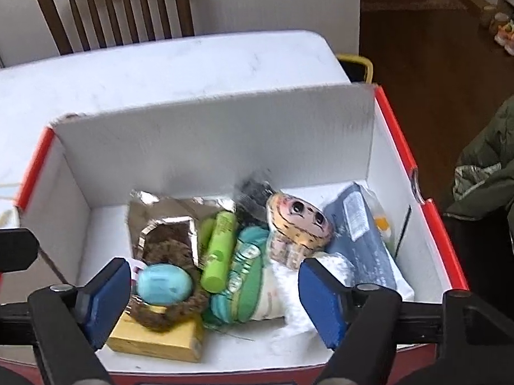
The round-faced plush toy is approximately 1.7 inches in width.
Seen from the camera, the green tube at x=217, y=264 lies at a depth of 11.4 inches.
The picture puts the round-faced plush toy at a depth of 11.4 inches.
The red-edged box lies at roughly 13.8 inches from the camera.
